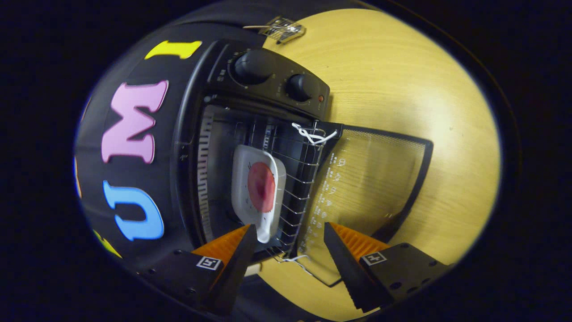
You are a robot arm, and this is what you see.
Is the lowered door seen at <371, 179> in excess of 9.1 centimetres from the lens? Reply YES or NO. YES
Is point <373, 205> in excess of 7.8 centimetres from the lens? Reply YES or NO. YES
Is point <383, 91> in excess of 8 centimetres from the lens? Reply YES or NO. YES
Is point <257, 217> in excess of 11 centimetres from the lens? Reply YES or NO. YES
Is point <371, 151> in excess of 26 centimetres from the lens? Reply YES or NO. NO
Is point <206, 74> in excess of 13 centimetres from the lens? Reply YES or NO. NO
